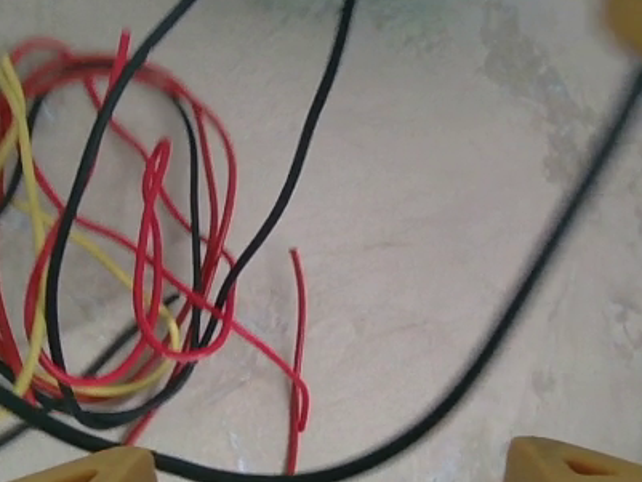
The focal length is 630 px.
The distance between the lens and the spot at (388, 212) is 34.0 centimeters.
In camera coordinates, the spot at (176, 168) has a depth of 26.9 centimeters.
Given the spot at (447, 96) and the spot at (138, 181), the farther one from the lens is the spot at (447, 96).
The spot at (135, 364) lies at roughly 23.3 centimeters from the camera.
